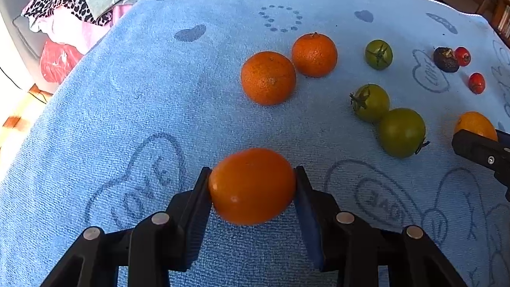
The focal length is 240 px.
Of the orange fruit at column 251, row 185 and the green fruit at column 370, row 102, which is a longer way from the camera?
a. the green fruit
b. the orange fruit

a. the green fruit

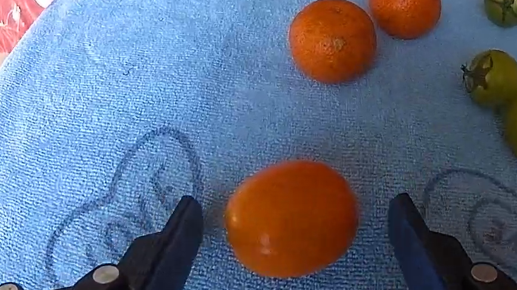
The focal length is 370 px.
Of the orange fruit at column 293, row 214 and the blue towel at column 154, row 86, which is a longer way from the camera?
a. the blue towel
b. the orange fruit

a. the blue towel

